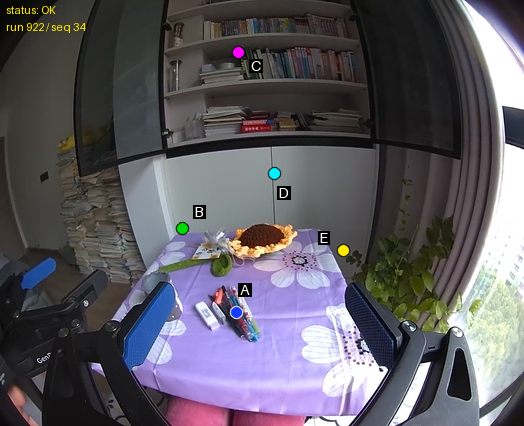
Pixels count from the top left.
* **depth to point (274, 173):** 88.6cm
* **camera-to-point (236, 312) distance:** 39.3cm
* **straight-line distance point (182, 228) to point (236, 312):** 72.8cm
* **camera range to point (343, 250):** 104.8cm
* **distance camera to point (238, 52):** 81.0cm
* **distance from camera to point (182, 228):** 100.6cm
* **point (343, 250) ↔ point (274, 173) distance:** 56.8cm
